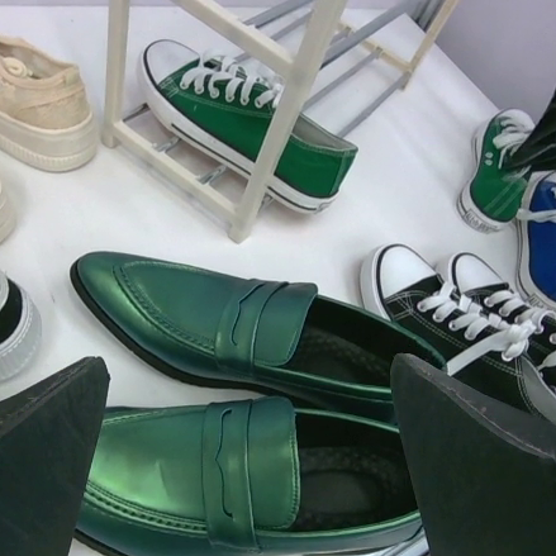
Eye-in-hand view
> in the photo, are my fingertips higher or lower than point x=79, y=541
higher
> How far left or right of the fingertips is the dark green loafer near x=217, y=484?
1.8 cm to the left
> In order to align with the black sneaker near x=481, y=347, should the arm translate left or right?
right
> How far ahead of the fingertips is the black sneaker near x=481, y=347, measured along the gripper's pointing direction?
16.4 cm
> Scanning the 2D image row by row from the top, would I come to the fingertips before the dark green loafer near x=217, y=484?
yes
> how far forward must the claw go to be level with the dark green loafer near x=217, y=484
2.8 cm
